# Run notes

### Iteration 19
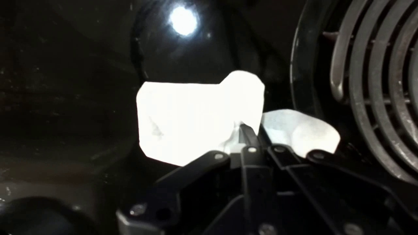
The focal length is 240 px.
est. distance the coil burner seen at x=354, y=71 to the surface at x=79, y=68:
7.6 inches.

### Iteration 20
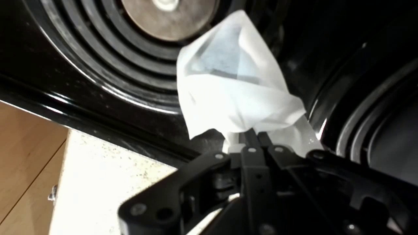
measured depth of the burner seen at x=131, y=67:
6.3 inches.
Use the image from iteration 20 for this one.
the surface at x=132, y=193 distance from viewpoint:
14.8 inches.
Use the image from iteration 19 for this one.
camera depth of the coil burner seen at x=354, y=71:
6.1 inches.
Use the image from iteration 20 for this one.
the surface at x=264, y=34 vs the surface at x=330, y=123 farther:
The surface at x=330, y=123.
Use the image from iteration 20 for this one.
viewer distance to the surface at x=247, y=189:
3.5 inches.
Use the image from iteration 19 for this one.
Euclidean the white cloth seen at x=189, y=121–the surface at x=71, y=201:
4.7 inches.
